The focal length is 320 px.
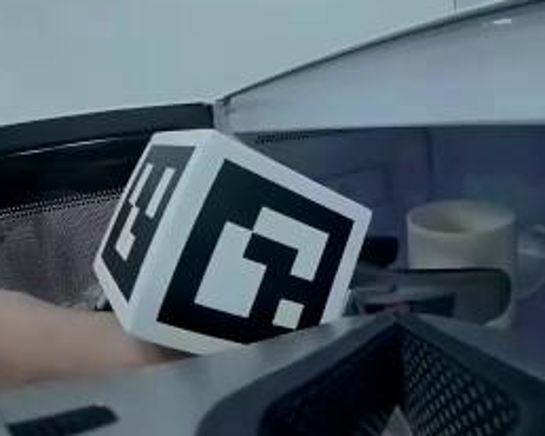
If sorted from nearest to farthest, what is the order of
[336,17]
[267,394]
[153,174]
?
[267,394] < [153,174] < [336,17]

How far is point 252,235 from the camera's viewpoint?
10.4 cm

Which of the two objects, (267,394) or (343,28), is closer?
(267,394)

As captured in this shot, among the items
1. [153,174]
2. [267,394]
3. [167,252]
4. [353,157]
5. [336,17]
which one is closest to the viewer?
[267,394]

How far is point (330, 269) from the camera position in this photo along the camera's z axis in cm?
11.2

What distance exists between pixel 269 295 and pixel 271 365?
0.081 ft

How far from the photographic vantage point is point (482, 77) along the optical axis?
2.68 inches

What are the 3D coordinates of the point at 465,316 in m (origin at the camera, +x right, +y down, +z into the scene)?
(0.098, 0.057, 0.147)

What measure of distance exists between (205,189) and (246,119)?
0.544 feet

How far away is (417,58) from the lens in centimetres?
8.6

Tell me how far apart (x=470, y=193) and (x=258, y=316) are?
0.36 m

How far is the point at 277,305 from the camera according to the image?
0.10 meters

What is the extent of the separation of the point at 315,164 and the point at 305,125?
0.18 meters

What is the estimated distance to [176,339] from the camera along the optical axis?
0.316 feet

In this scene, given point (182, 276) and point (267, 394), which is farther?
point (182, 276)

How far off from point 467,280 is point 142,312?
0.14 m

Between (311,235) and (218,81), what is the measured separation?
1.75 m

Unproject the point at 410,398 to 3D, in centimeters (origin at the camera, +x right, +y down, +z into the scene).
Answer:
(4.1, 6.2, 9.4)

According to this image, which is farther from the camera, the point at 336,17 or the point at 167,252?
the point at 336,17

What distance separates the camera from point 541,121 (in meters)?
0.06

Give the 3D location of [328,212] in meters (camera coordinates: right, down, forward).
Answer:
(0.019, -0.002, 0.112)

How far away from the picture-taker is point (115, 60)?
5.546 feet

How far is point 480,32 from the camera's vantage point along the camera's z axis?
0.06 metres
